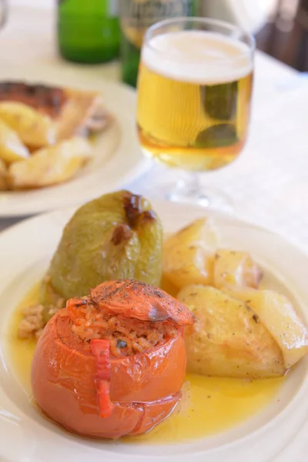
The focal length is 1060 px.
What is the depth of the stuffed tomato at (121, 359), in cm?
44.5
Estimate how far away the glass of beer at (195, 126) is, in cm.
58.8
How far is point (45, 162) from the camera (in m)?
0.62
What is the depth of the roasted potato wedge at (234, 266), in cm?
52.7
